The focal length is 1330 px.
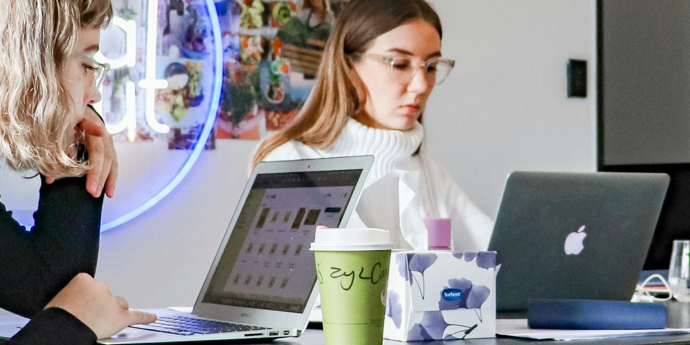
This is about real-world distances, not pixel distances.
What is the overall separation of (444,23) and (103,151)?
2.31 m

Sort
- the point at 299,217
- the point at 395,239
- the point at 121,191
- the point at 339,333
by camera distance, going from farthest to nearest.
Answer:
the point at 121,191 > the point at 395,239 > the point at 299,217 > the point at 339,333

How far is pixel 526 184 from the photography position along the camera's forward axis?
184 cm

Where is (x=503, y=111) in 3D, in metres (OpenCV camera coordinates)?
(0.49, -0.19, 4.13)

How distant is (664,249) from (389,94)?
2059 millimetres

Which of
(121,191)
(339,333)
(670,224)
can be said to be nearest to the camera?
(339,333)

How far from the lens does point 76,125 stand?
1.78 meters

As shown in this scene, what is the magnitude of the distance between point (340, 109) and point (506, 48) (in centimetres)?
142

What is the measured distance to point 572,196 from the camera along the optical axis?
189 cm

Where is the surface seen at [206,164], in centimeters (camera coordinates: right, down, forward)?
(-37, -2, 369)

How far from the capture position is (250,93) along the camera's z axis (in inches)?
147

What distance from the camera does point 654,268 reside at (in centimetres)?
460

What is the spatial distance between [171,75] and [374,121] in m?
0.92

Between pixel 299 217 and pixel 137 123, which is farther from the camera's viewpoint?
pixel 137 123

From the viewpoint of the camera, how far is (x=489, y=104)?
13.5ft

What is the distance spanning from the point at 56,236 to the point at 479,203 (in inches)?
97.2

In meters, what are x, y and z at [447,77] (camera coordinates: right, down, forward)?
(0.31, -0.29, 4.01)

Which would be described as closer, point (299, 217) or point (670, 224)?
point (299, 217)

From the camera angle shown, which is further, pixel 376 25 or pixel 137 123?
pixel 137 123

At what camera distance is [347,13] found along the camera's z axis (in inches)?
115

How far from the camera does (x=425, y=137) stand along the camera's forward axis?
3300 mm

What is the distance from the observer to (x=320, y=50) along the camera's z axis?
382 cm

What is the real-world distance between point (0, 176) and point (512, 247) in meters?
1.85
